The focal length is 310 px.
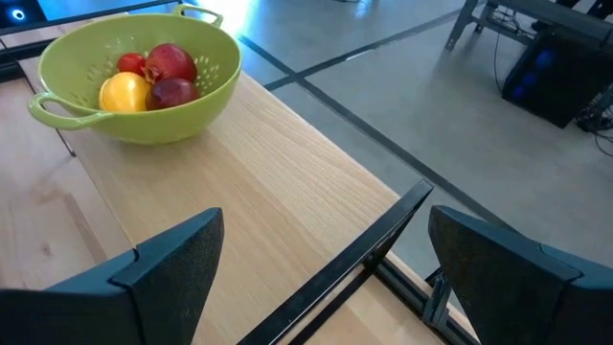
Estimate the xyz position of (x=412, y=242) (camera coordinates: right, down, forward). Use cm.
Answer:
(49.1, 32.6, 142.2)

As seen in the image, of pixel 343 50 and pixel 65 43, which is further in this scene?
pixel 343 50

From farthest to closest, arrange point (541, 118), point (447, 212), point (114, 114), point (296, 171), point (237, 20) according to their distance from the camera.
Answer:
point (237, 20)
point (541, 118)
point (296, 171)
point (114, 114)
point (447, 212)

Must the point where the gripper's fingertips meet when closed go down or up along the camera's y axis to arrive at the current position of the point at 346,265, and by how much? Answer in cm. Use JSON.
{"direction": "down", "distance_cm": 4.1}

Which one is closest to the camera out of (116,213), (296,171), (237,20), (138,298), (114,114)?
(138,298)

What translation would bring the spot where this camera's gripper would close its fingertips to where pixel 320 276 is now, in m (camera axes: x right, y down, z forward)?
(-0.001, 0.046, 0.081)

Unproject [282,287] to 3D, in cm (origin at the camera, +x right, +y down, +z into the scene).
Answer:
(-1.6, 7.9, 21.3)

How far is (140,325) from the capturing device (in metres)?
0.062

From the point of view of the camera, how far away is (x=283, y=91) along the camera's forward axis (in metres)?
2.061

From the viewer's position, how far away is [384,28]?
9.255ft

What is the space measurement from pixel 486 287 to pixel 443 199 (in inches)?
66.04

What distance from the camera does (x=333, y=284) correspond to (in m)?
0.191

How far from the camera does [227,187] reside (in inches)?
10.38

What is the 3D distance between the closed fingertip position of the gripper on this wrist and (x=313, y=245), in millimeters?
133

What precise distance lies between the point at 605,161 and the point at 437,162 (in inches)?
45.11

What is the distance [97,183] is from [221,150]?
104 millimetres

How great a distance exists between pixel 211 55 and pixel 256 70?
1.995 metres

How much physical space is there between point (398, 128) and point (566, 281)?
197.8 cm

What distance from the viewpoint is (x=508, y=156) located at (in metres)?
1.882

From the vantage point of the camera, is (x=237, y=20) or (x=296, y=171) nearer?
(x=296, y=171)

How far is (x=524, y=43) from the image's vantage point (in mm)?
2367

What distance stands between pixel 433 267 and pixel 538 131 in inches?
55.92

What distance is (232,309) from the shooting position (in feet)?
0.658

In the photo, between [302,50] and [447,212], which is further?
[302,50]

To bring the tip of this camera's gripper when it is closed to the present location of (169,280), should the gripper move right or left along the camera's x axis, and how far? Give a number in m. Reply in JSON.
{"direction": "left", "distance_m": 0.042}

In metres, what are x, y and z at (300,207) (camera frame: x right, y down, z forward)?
(-0.004, 0.030, 0.258)

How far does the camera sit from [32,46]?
22.67 inches
